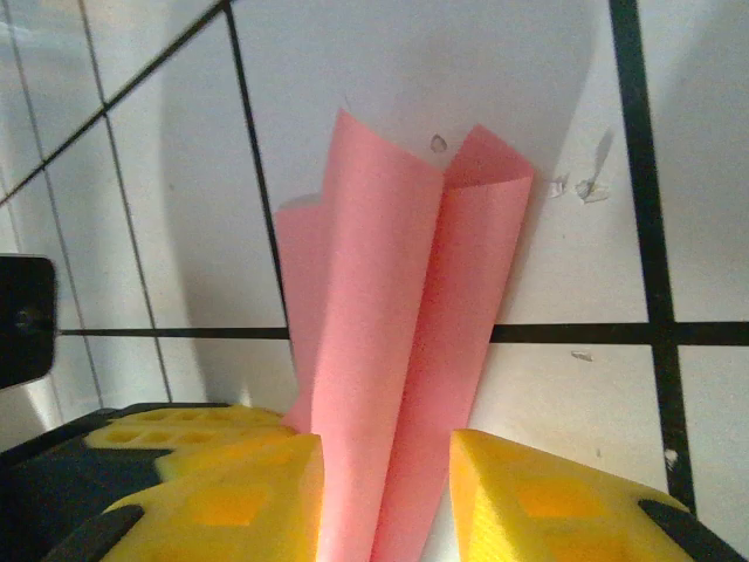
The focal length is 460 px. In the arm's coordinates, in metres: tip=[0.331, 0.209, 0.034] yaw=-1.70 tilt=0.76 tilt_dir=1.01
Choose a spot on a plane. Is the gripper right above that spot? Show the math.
Plane: at (398, 328)
Spot straight below the gripper: (437, 423)
Error right in the picture ≈ -0.004 m
Error up in the picture ≈ 0.024 m
Picture right, in the arm's axes = (cos(yaw), sin(yaw)) = (cos(-1.70), sin(-1.70)) = (-0.129, -0.992)
Picture up, in the arm's axes = (-sin(yaw), cos(yaw)) = (0.992, -0.129)
Move = error right × picture right + error up × picture up = -0.004 × (-0.129, -0.992) + 0.024 × (0.992, -0.129) = (0.024, 0.001) m
Goal = tip + move = (0.331, 0.209) + (0.024, 0.001) = (0.355, 0.210) m
Length of the move = √(0.024² + 0.001²) = 0.024 m
Lined up (within 0.02 m)? 0.024 ≥ 0.02, so no
